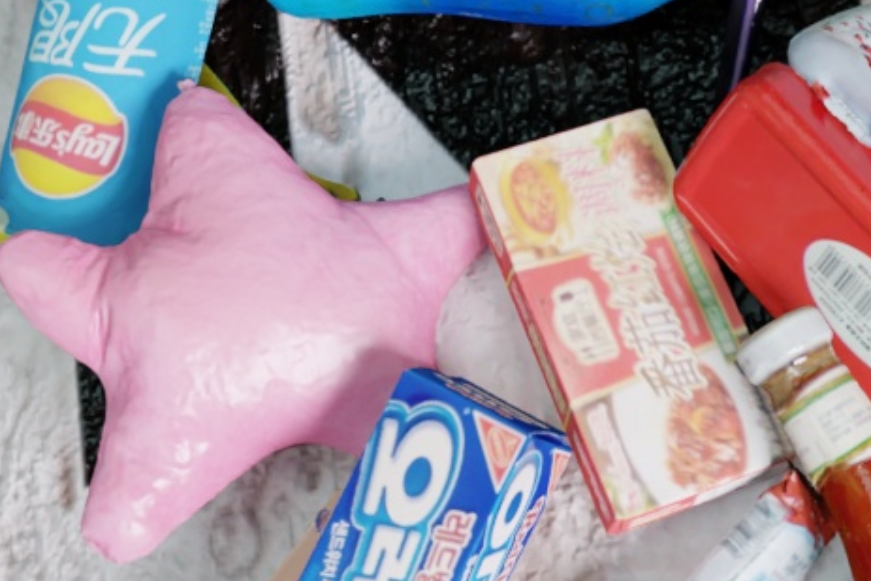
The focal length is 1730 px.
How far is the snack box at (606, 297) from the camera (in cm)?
65.6
